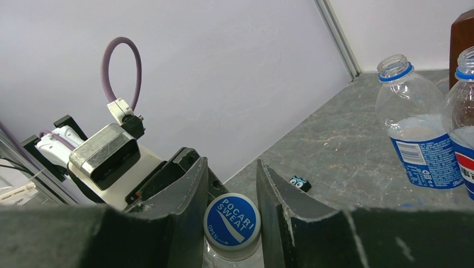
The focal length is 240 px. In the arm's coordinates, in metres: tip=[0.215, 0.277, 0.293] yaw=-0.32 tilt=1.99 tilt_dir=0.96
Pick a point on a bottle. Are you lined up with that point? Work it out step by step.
Bottle: at (410, 97)
Spot straight below the gripper: below the image
Offset right in the image: about 0.162 m
Offset up in the image: about 0.113 m
Image right, in the arm's axes = (cos(yaw), sin(yaw)) = (cos(-0.32), sin(-0.32)) = (0.949, -0.315)
Image up, in the arm's axes = (-sin(yaw), cos(yaw)) = (0.315, 0.949)
Move = offset right * image right + offset up * image up = 0.162 * (0.949, -0.315) + 0.113 * (0.315, 0.949) = (0.189, 0.056) m
Target = tip + move = (0.215, 0.277) + (0.189, 0.056) = (0.404, 0.333) m
Distance to move = sqrt(0.189^2 + 0.056^2) = 0.197 m
Lined up (within 0.02 m)? 0.197 >= 0.02, so no
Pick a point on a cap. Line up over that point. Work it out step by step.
Cap: at (232, 221)
Spot straight below the gripper: below the image
Offset right in the image: about -0.006 m
Offset up in the image: about -0.039 m (measured in the arm's xy plane; from this camera angle, the point appears above the landing spot)
Image right, in the arm's axes = (cos(yaw), sin(yaw)) = (cos(-0.32), sin(-0.32)) = (0.949, -0.315)
Image up, in the arm's axes = (-sin(yaw), cos(yaw)) = (0.315, 0.949)
Move = offset right * image right + offset up * image up = -0.006 * (0.949, -0.315) + (-0.039) * (0.315, 0.949) = (-0.018, -0.035) m
Target = tip + move = (0.215, 0.277) + (-0.018, -0.035) = (0.197, 0.242) m
Distance to move = sqrt((-0.018)^2 + (-0.035)^2) = 0.039 m
Lined up to begin with (within 0.02 m)? 0.039 >= 0.02, so no
